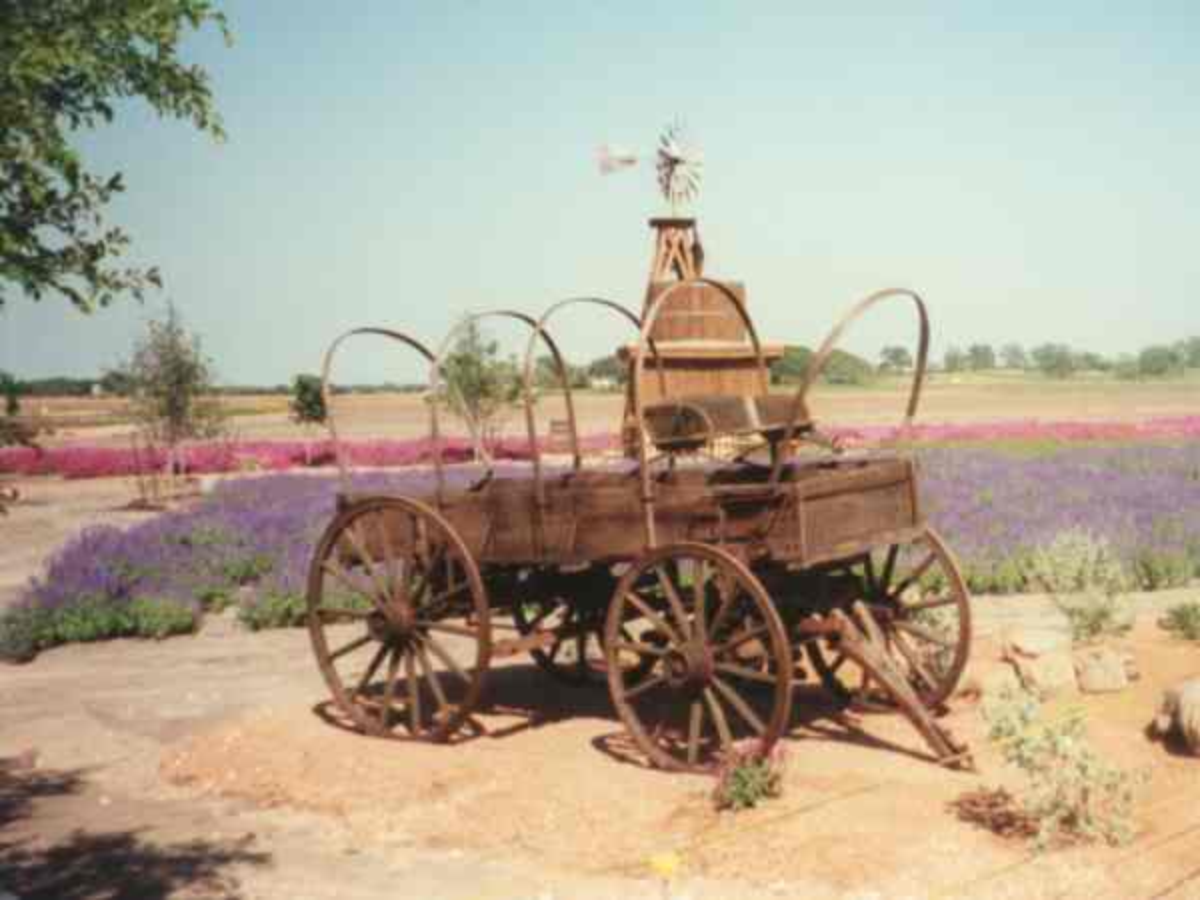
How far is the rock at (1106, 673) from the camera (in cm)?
737.5
